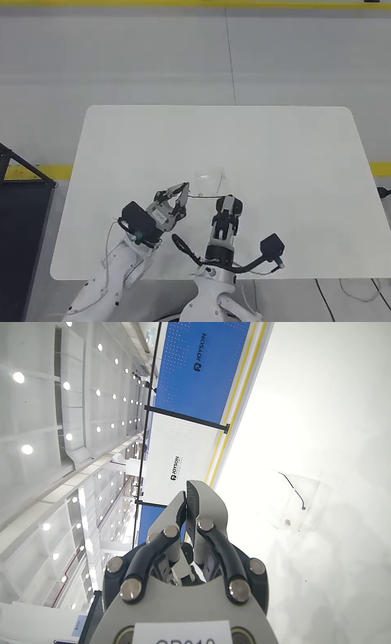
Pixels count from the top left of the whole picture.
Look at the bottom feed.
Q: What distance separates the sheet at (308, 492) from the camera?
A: Somewhere near 0.242 meters.
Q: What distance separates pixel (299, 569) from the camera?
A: Somewhere near 0.236 meters.
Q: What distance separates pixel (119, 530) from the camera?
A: Somewhere near 6.383 meters.
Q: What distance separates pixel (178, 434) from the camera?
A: Somewhere near 1.871 meters.
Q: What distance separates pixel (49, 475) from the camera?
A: Somewhere near 3.613 meters.
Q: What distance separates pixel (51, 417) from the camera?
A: Somewhere near 3.465 meters.
